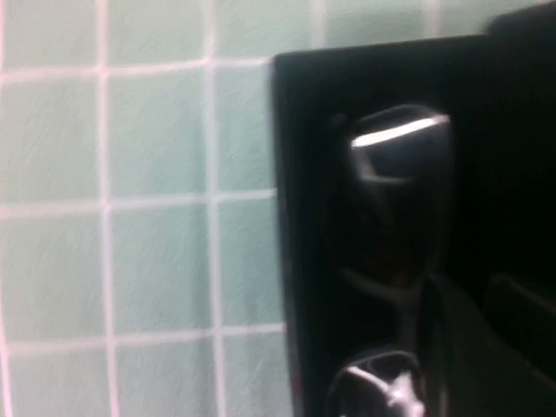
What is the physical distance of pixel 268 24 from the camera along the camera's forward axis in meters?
0.231

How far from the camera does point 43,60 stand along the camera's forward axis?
233 millimetres

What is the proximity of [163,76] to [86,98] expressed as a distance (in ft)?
0.115

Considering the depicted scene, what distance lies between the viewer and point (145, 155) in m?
0.229

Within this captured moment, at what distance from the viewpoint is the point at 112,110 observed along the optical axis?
0.230 m

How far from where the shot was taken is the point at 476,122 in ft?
0.559

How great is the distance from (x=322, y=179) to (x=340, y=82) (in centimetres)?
3.3

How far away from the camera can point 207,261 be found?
0.224 meters

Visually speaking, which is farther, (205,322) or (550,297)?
(205,322)

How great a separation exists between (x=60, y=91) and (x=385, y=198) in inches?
5.87

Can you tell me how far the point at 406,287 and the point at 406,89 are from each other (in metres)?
0.066

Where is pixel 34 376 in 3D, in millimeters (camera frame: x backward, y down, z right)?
(-223, 66, -101)

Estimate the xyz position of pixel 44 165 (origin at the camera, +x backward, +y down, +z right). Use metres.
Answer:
(-0.229, -0.023, -0.100)

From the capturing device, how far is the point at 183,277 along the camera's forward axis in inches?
8.82

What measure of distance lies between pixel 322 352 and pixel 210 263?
2.68 inches

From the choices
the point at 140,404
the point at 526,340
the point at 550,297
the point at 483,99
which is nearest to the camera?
the point at 526,340

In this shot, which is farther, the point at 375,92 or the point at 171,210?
the point at 171,210

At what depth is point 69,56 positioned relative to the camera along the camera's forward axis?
0.232 meters

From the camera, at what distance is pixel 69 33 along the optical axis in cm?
23.3

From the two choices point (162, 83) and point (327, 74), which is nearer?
point (327, 74)

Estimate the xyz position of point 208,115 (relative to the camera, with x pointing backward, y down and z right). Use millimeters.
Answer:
(-229, -46, -30)

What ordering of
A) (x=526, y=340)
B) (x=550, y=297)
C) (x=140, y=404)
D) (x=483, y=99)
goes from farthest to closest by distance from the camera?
(x=140, y=404), (x=483, y=99), (x=550, y=297), (x=526, y=340)

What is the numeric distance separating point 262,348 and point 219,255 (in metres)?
0.043
